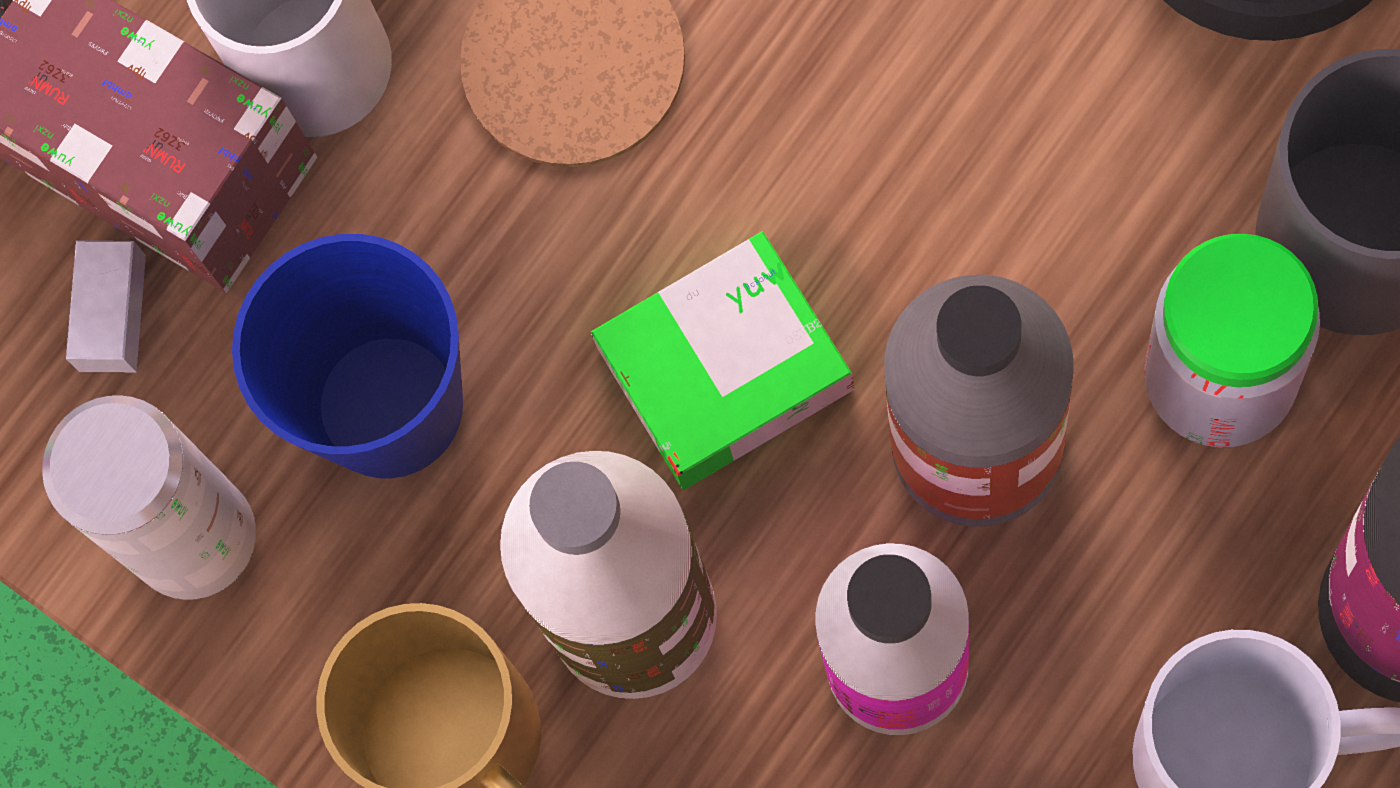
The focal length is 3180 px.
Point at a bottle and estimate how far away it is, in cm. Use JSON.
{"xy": [978, 398], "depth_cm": 114.4}
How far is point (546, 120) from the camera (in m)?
1.334
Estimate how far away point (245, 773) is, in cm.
212.5
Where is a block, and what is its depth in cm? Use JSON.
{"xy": [106, 306], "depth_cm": 131.0}
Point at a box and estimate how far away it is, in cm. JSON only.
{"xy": [723, 360], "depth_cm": 127.7}
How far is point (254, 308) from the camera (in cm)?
123.0
